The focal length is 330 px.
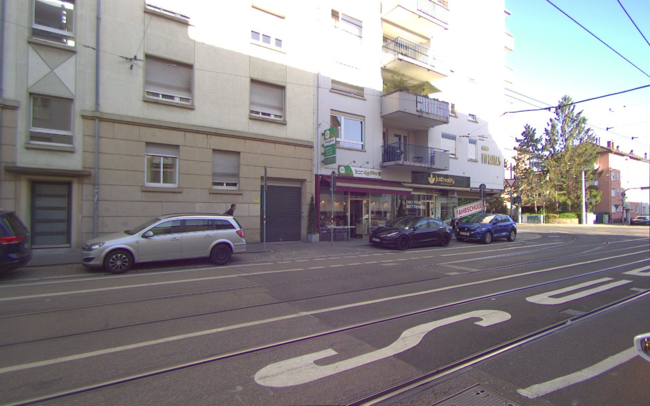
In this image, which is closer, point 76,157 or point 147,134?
point 76,157

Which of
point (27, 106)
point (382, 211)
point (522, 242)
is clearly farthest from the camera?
point (382, 211)

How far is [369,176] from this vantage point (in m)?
18.7

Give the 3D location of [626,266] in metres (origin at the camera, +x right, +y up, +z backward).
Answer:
(8.02, -1.58, -8.94)

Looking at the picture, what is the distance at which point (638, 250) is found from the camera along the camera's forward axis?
12.6 meters

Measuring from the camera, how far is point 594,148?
58872mm

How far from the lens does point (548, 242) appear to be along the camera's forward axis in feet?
52.2

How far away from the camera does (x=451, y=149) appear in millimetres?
23004

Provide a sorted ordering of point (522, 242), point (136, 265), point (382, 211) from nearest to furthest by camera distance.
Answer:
point (136, 265), point (522, 242), point (382, 211)

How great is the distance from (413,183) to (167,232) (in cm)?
1521

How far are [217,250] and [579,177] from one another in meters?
60.7

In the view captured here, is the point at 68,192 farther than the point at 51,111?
No

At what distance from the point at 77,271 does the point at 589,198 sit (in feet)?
210

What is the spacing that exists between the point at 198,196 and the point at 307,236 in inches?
211

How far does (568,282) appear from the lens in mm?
7036

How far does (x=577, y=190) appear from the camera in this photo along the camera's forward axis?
5248cm

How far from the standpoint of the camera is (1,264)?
24.8ft

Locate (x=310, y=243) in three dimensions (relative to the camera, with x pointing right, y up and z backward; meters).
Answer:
(-0.76, -1.61, -14.69)

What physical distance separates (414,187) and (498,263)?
41.5 ft

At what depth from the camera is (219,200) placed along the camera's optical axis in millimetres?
14101

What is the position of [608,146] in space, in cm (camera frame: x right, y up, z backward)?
(5187, 1043, -6151)

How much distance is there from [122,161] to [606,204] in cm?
7203

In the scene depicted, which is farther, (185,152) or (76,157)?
(185,152)
